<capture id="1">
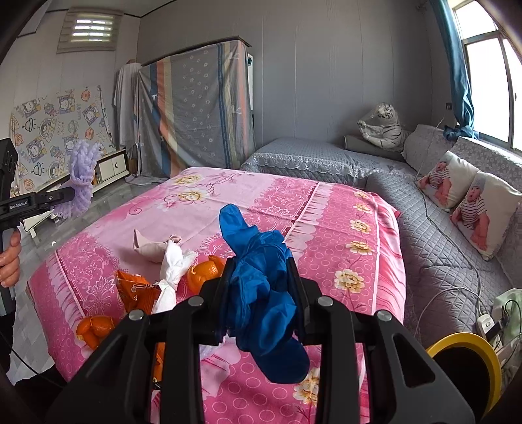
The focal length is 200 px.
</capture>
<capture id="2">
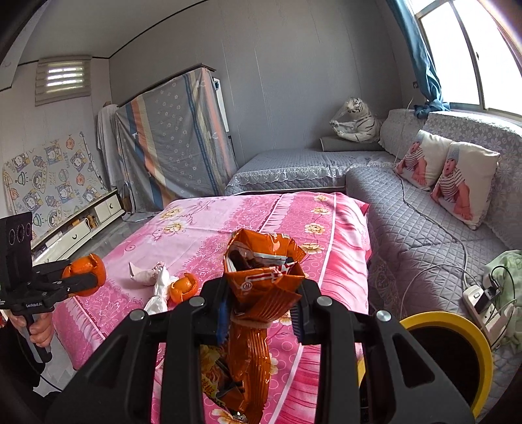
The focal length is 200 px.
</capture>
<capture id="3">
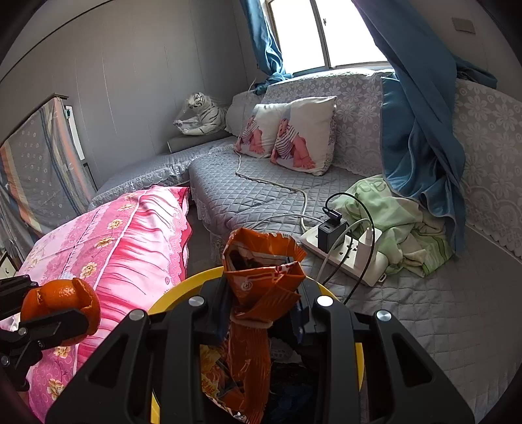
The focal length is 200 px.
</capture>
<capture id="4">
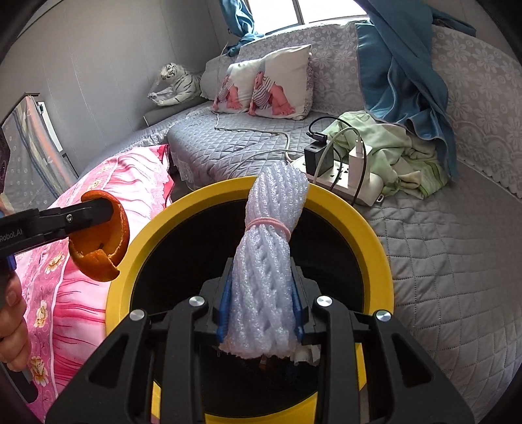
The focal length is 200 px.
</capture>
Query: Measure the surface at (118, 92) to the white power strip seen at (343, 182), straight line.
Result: 2507 millimetres
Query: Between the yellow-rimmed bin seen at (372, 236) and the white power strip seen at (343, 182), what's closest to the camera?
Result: the yellow-rimmed bin
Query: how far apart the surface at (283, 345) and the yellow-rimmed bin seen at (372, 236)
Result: 122 millimetres
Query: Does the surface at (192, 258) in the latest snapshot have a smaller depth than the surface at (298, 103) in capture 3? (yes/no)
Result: yes
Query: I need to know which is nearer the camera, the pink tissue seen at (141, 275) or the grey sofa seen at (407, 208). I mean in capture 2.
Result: the pink tissue
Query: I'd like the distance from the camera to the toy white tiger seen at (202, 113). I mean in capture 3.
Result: 1987 millimetres
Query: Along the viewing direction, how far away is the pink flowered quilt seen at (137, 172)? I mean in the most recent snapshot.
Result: 409 millimetres
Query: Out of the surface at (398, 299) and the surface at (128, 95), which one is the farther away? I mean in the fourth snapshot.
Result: the surface at (128, 95)
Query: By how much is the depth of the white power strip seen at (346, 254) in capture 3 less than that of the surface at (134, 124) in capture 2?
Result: 1697 millimetres
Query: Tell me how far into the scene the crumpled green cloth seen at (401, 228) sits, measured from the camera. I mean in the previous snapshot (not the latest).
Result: 353 millimetres
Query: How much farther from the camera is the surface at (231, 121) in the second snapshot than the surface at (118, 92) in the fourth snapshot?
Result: 835 millimetres
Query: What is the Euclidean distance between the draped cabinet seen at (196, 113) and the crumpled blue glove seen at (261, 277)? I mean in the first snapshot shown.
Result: 2290 millimetres
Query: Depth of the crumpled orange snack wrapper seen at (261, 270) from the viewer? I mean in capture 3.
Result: 77 millimetres
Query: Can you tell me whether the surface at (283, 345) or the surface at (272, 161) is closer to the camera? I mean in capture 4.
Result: the surface at (283, 345)
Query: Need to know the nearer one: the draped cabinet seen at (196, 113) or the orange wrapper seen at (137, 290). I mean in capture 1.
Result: the orange wrapper
